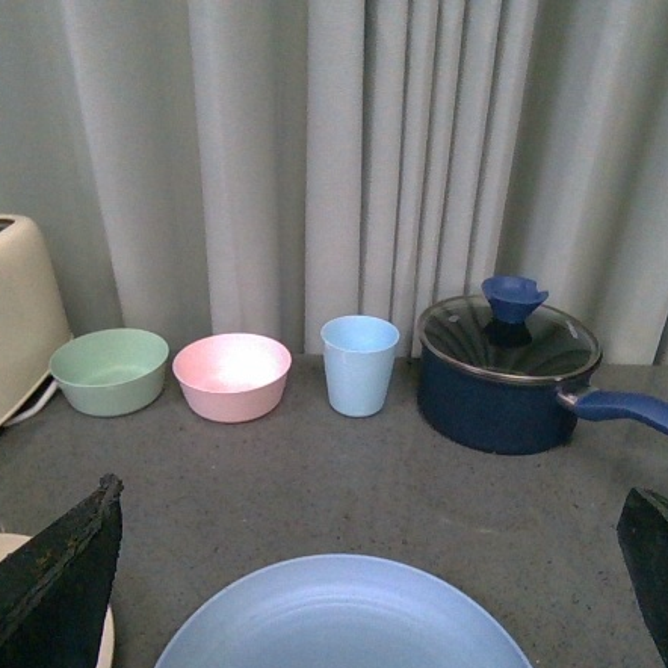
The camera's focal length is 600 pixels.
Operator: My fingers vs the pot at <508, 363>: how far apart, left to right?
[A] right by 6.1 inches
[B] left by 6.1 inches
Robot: A
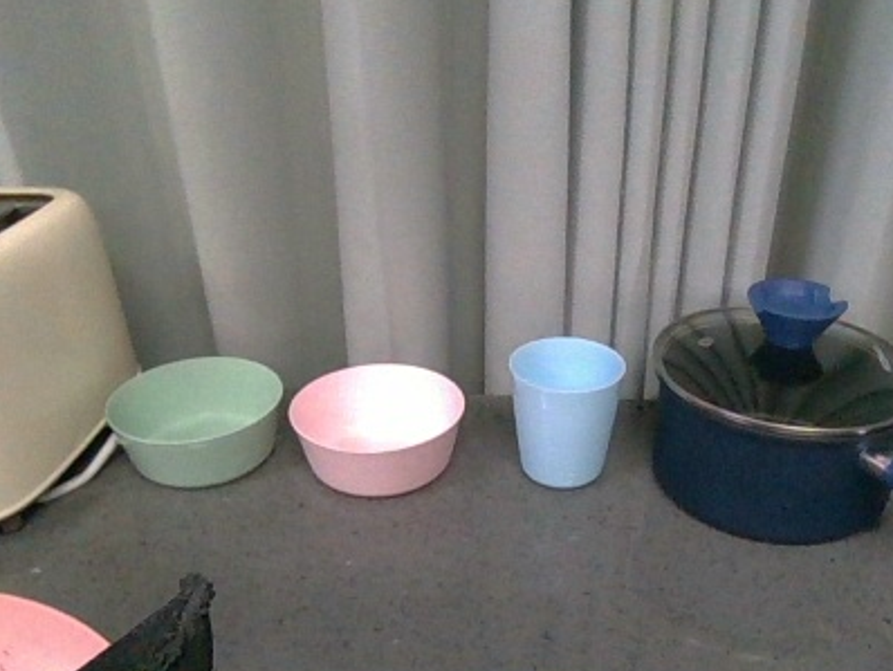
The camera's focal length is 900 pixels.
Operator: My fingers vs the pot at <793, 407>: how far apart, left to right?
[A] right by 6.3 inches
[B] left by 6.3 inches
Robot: A
